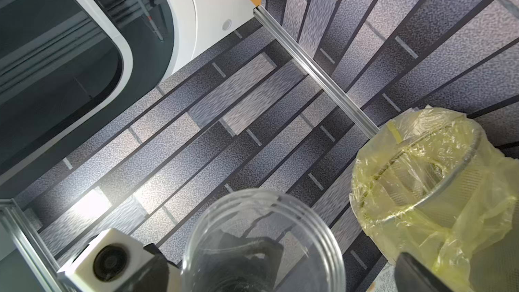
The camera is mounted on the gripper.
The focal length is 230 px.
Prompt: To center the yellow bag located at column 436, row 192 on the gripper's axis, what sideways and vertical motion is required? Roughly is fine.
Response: Move 8 inches to the right and 4 inches down.

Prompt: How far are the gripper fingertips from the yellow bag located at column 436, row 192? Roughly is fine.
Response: My estimate: 11 inches.

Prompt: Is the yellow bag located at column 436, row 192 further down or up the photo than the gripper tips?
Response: The yellow bag located at column 436, row 192 is further up in the photo.

